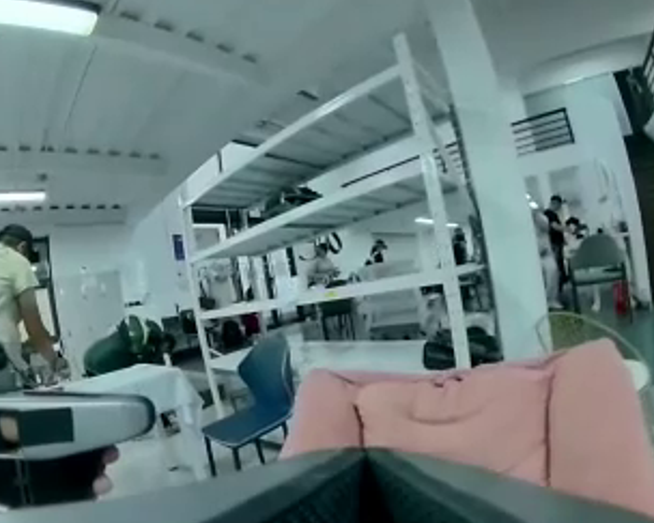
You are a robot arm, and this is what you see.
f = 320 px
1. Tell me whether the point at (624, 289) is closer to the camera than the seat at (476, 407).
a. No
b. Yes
a. No
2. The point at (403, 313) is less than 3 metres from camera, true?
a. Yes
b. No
a. Yes
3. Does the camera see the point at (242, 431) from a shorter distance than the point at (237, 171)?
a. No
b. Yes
b. Yes
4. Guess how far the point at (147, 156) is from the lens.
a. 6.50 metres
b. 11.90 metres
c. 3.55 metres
c. 3.55 metres
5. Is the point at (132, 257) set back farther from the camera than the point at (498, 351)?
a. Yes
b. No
a. Yes
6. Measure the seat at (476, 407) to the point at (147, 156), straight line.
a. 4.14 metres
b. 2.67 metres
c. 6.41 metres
a. 4.14 metres
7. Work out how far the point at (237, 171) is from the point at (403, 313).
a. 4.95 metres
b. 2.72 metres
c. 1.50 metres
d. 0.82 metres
c. 1.50 metres
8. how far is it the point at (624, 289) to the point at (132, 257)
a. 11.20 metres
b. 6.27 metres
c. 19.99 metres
b. 6.27 metres
